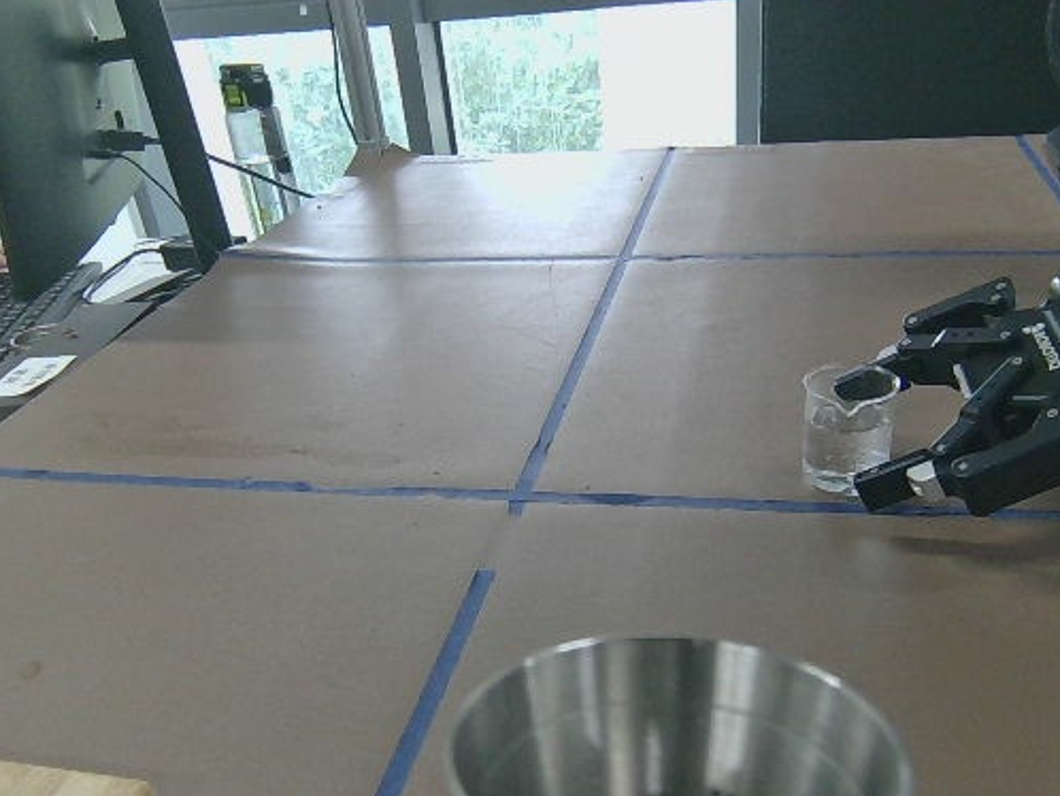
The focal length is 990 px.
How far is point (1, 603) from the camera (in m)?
0.520
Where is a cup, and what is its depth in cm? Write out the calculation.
Position in the image: (850, 435)
Opposite edges: (805, 426), (890, 434)
Size in pixels = √((890 - 805)² + (434 - 426)²) = 85 px
Physical size ≈ 4.4 cm
Depth = focal length × physical size / size in pixels = 990 × 4.4 / 85 = 51.2 cm
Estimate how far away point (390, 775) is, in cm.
39.8
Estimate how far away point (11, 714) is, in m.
0.446
